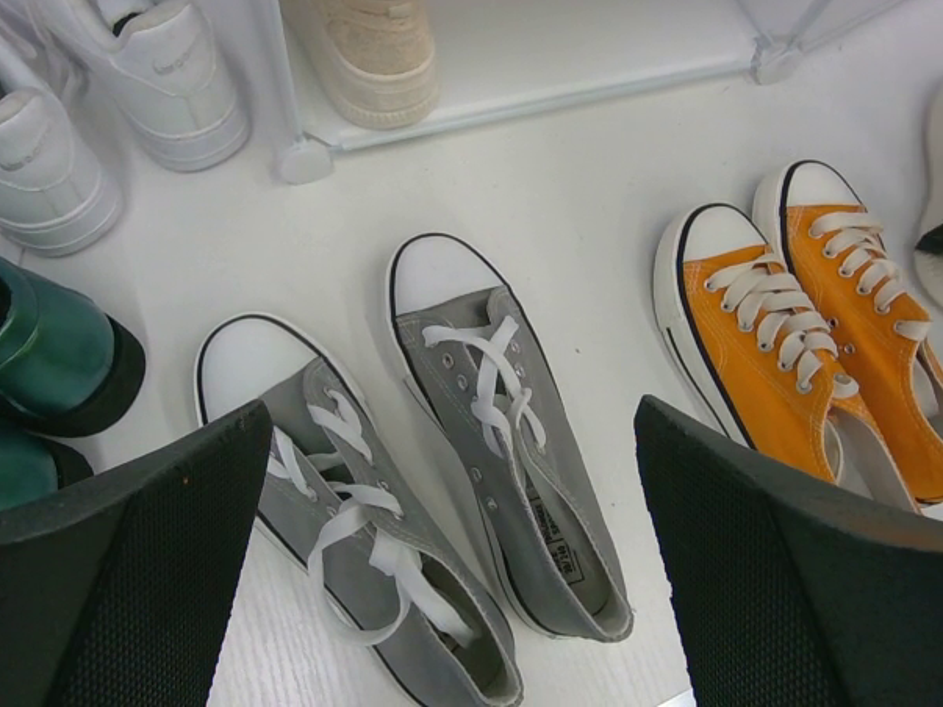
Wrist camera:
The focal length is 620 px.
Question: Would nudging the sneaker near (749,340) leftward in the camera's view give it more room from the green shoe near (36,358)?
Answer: no

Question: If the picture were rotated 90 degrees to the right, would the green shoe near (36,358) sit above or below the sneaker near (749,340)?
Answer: above

